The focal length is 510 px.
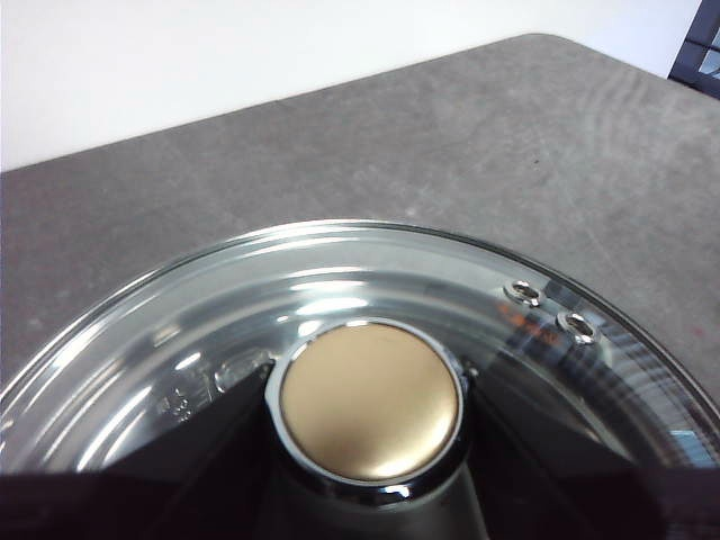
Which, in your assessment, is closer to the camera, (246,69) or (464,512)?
(464,512)

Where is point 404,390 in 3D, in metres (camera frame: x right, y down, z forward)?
(0.007, 0.024, 0.101)

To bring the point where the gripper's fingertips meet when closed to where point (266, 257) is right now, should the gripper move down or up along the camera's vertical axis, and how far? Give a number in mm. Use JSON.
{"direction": "up", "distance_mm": 32}

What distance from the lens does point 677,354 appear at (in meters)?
0.395

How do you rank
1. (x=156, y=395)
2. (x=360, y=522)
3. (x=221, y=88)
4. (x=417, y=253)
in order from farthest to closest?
(x=221, y=88) > (x=417, y=253) > (x=156, y=395) > (x=360, y=522)

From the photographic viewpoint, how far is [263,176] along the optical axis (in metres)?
0.544

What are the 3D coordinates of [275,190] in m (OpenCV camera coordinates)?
(-0.096, -0.083, 0.526)

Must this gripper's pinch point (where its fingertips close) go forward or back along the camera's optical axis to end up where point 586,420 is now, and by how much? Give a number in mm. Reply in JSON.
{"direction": "forward", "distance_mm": 21}

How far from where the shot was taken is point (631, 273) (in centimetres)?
45.9

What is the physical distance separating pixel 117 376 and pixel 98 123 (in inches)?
19.37

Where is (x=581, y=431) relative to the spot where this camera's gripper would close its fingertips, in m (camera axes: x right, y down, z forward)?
(0.063, 0.021, 0.020)

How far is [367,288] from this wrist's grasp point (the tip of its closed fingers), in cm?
5.9

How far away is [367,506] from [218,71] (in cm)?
60.4

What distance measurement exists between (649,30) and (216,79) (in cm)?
99.2

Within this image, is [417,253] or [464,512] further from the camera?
[417,253]

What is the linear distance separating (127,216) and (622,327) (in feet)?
1.490

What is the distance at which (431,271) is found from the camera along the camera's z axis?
7.41 inches

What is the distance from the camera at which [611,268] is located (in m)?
0.463

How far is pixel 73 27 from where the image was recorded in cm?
48.8

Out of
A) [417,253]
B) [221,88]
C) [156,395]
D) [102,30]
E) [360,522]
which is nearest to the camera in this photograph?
[360,522]

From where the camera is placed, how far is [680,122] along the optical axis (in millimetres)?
673

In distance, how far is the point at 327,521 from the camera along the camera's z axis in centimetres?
9.4

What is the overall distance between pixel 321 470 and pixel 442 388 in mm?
29

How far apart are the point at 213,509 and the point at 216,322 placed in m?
0.097

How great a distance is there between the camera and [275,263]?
7.45 inches

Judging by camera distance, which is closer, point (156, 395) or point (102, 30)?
point (156, 395)

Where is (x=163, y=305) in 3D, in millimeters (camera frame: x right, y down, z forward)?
(-69, 12, 174)
